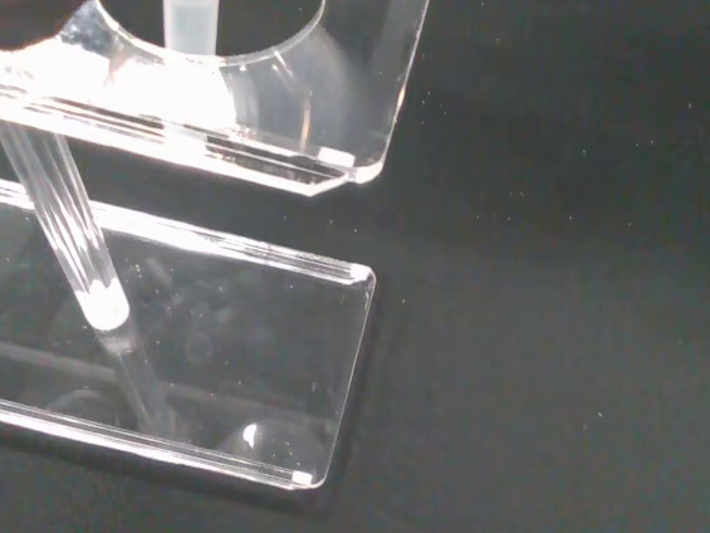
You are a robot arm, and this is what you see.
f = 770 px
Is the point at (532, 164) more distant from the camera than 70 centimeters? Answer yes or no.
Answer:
no
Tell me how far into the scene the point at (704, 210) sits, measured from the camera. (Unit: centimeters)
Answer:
36.5 centimeters
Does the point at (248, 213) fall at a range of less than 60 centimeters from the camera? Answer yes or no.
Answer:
yes
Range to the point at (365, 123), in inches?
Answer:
5.5 inches
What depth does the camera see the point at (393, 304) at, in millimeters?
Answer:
326 millimeters
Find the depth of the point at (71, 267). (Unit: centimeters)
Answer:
26.7 centimeters
